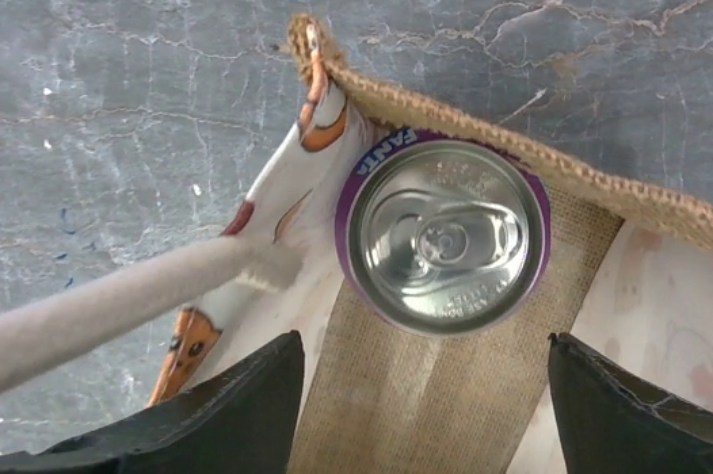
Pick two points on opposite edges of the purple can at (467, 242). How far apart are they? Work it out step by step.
Physical size ≈ 5.9 cm
Edges: (336, 210), (546, 262)
Size in the image = √((546 - 336)² + (262 - 210)²) = 216 px
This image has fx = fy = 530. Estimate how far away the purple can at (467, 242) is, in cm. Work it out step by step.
Distance from the camera = focal length × physical size / size in the image = 530 × 5.9 / 216 = 14.5 cm
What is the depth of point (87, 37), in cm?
23.7
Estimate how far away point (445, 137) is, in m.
0.13
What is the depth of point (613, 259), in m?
0.24
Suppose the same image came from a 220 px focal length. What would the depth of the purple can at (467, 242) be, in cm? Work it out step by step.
Distance from the camera = focal length × physical size / size in the image = 220 × 5.9 / 216 = 6.0 cm
